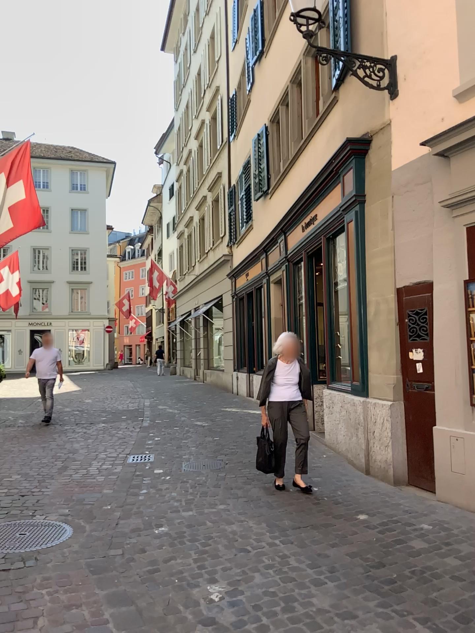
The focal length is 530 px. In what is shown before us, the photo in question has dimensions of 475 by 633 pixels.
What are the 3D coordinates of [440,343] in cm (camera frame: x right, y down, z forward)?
(172, 25, 449)

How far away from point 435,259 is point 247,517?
2.69 m

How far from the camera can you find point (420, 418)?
186 inches

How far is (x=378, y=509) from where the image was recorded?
168 inches

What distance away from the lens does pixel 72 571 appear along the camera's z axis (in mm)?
3297

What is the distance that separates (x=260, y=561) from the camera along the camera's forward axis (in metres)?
3.40

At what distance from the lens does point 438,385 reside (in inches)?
177

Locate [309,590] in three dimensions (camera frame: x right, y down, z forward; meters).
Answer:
(0.40, 1.56, 2.97)

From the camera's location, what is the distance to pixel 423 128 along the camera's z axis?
4758mm

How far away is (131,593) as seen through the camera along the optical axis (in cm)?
304

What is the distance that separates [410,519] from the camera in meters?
4.00

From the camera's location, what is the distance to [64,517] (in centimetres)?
430

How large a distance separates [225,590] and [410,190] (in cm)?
366

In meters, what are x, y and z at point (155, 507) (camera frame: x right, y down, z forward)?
(-0.71, 1.66, 4.54)
